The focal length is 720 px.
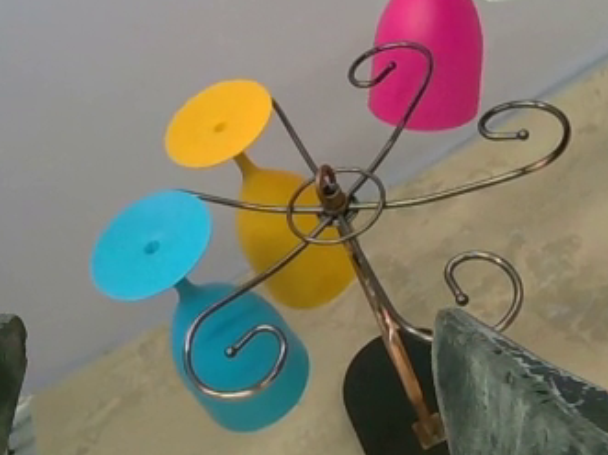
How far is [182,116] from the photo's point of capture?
47.0cm

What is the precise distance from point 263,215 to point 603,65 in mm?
554

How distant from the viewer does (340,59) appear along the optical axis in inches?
29.24

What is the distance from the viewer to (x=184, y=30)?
0.66 m

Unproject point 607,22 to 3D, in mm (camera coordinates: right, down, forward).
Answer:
(360, -244, 858)

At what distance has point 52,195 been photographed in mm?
696

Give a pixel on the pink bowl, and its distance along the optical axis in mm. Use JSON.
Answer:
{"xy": [450, 26], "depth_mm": 460}

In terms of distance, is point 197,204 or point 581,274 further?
point 581,274

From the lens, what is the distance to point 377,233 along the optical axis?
80.7 cm

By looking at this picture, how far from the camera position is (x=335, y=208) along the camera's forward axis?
0.39 m

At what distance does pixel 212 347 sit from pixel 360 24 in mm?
414

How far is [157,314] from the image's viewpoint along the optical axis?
2.736ft

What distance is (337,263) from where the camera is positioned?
0.53 metres

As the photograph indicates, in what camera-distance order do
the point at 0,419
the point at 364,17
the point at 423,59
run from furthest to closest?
the point at 364,17 > the point at 423,59 > the point at 0,419

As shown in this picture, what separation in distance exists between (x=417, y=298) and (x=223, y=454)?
0.25 metres

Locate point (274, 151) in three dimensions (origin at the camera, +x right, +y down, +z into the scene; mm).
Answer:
(-33, -83, 777)

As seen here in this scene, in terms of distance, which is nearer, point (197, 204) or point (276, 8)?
point (197, 204)

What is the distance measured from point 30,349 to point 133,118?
0.996 ft
